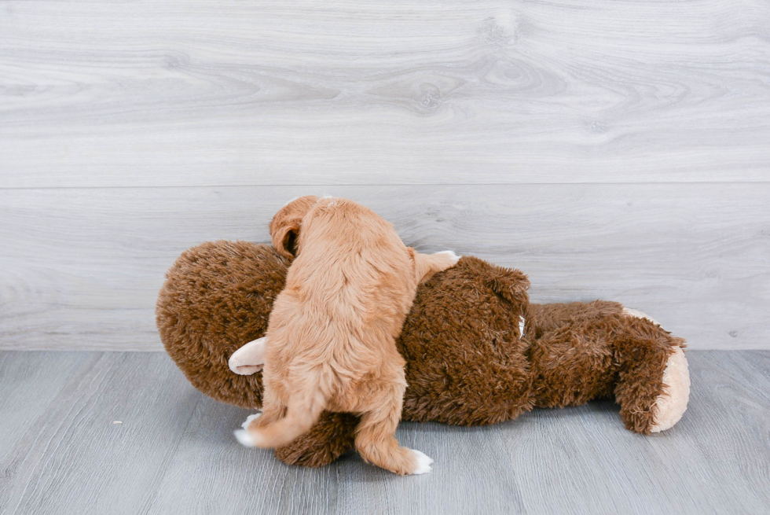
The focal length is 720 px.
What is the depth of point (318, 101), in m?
0.852
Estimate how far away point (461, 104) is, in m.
0.854
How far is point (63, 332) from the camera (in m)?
0.968
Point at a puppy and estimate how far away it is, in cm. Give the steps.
Position in the image: (339, 329)
Edge pixels: (344, 199), (358, 451)
Apparent span = sqrt((358 - 344)^2 + (451 - 199)^2) = 252 px
True span ≈ 24.6 cm
Depth = focal length * true span / apparent span = 720 * 24.6 / 252 = 70.3 cm
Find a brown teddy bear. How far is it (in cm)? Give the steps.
Position in the image: (435, 343)
Edge pixels: (156, 319), (687, 374)
Apparent span = sqrt((687 - 156)^2 + (374 - 319)^2) = 534 px
True span ≈ 58.2 cm
Depth = focal length * true span / apparent span = 720 * 58.2 / 534 = 78.5 cm
